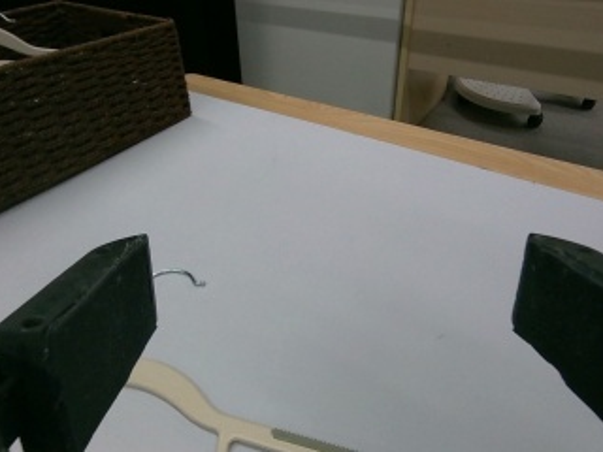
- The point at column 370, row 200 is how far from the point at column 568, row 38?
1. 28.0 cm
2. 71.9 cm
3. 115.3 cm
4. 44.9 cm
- 3
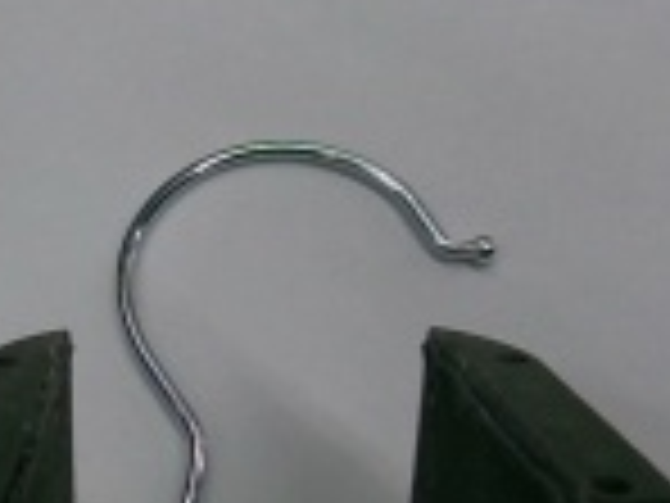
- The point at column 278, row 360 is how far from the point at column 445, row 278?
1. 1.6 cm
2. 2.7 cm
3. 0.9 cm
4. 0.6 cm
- 2
